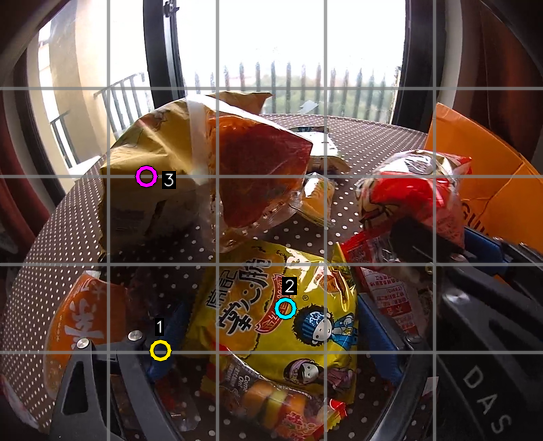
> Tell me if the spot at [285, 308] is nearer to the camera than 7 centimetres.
no
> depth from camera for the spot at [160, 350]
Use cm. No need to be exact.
6 centimetres
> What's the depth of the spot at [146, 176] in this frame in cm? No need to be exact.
7 centimetres
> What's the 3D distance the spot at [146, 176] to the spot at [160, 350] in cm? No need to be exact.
7 centimetres
